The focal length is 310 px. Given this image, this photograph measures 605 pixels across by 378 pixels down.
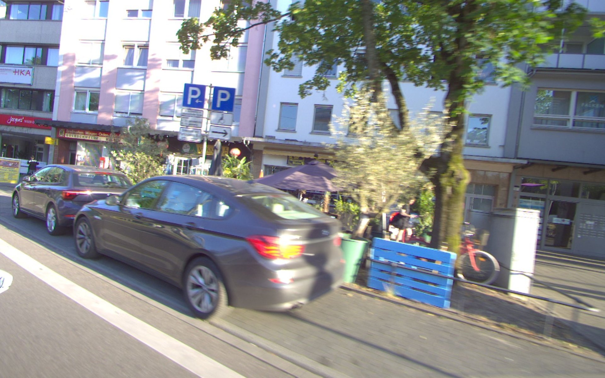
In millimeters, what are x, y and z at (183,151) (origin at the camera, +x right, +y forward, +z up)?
(-7192, 18538, 2662)

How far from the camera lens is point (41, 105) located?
28.4 meters

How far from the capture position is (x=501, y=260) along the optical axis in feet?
20.2

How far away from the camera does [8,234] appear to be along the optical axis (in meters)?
6.38

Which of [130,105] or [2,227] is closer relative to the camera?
[2,227]

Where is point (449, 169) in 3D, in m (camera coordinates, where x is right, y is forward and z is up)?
(2.59, 5.54, 0.47)

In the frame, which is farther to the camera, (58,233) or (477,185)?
(477,185)

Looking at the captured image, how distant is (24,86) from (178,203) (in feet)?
114

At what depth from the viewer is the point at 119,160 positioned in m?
8.67

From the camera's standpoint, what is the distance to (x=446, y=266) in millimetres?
4606

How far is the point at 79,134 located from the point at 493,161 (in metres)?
23.8

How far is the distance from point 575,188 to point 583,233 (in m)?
4.31

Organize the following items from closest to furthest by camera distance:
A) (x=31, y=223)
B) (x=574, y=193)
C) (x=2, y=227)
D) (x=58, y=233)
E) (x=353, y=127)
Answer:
(x=353, y=127), (x=58, y=233), (x=2, y=227), (x=31, y=223), (x=574, y=193)

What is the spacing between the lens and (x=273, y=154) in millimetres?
16913

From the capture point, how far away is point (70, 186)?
20.9ft

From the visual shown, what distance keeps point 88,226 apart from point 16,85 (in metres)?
33.8

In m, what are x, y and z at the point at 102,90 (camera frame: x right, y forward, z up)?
(-12.79, 19.77, 6.56)

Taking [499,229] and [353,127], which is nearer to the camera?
[353,127]

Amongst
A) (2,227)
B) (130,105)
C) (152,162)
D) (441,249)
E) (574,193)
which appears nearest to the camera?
(441,249)

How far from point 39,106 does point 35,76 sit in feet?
8.07

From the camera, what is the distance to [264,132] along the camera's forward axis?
17.5 meters

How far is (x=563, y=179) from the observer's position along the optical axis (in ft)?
47.4

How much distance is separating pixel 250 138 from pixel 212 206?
569 inches
